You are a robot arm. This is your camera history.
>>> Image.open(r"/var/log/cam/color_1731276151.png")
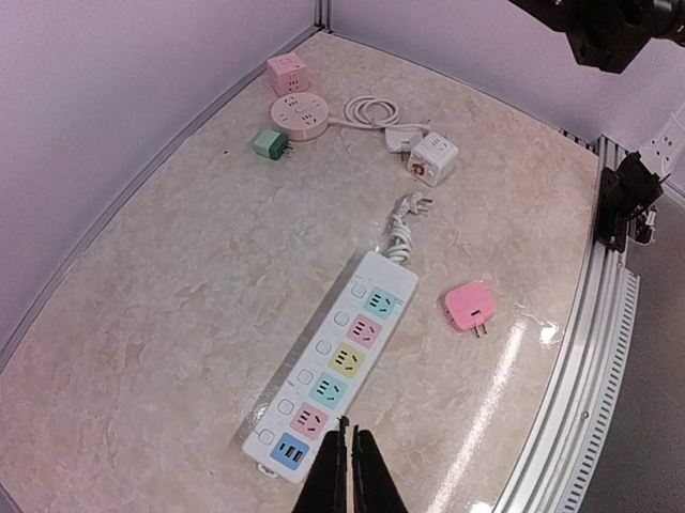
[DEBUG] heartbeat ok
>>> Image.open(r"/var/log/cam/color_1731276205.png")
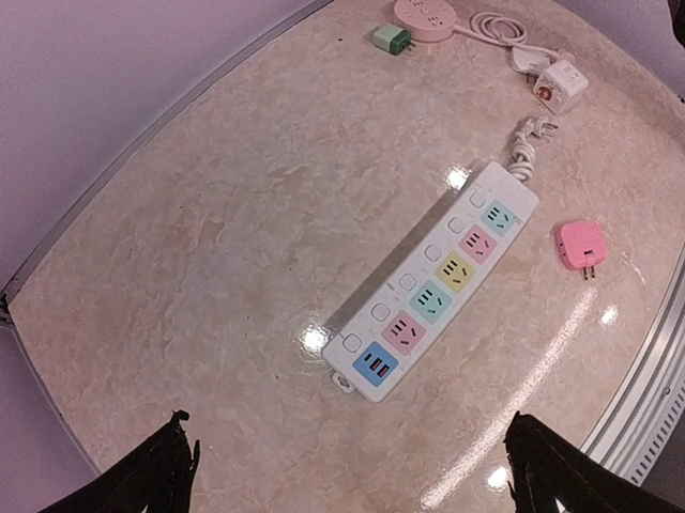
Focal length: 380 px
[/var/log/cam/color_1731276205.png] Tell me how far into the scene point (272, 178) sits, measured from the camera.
460 millimeters.

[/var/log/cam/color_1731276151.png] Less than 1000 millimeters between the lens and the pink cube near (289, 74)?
Yes.

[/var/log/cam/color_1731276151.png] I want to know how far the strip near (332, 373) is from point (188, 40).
576 millimeters.

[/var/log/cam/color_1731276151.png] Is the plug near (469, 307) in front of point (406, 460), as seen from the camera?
No.

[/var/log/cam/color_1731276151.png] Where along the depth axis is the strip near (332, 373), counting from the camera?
424 millimeters.

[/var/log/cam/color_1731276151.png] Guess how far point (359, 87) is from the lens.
702 millimeters.

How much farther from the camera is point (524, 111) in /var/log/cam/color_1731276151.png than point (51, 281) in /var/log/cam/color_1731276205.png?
337 millimeters.

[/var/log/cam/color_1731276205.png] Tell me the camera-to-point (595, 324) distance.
388 millimeters.

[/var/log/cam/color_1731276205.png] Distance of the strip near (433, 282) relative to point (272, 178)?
234 millimeters.

